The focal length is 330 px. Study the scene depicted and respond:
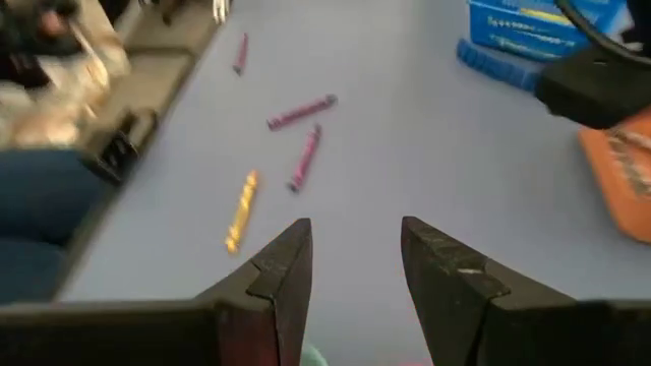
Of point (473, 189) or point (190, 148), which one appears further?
point (190, 148)

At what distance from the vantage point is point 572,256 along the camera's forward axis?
11.03 inches

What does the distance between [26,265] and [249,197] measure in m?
0.433

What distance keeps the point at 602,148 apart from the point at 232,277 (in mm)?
354

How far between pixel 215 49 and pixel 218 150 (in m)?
0.212

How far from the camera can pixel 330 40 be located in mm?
491

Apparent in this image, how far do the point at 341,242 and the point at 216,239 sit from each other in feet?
0.414

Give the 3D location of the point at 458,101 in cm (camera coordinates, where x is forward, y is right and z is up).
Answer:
(39.3, 16.1, 9.7)

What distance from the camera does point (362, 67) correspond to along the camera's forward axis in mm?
448

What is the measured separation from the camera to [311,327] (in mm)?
276

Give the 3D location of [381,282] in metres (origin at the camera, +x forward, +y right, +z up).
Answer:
(0.290, 0.051, -0.086)

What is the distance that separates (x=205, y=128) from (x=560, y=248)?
1.318ft

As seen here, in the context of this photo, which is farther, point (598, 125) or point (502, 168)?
point (502, 168)

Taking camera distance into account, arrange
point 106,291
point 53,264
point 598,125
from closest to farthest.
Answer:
point 598,125, point 106,291, point 53,264

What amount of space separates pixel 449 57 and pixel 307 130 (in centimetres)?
21.6

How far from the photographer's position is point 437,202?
32.4 cm

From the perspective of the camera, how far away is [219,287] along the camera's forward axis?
0.206 feet

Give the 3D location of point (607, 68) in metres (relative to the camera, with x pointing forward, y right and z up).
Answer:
(0.209, 0.181, 0.073)

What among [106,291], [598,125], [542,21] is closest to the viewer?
[598,125]

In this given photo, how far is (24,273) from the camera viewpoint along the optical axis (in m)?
0.505

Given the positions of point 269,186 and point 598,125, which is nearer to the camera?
point 598,125

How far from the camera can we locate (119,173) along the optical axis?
37.7cm

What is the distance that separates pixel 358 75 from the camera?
1.443ft
